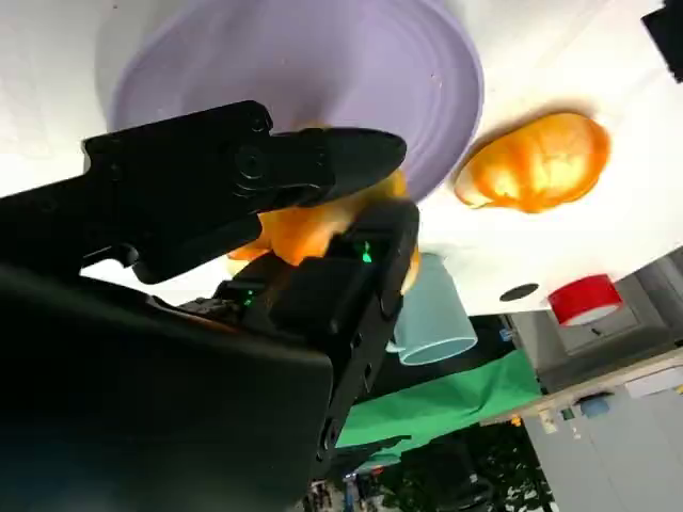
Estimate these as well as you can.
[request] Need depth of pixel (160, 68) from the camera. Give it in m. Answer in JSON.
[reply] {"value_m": 0.178}
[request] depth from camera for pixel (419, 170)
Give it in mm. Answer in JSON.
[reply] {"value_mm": 282}
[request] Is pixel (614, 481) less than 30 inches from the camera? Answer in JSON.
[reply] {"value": false}
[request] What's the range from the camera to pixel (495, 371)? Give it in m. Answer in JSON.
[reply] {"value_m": 1.039}
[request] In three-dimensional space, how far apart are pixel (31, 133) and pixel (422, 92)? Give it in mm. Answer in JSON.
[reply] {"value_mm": 206}
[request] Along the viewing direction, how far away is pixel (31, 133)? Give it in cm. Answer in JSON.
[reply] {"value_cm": 20.9}
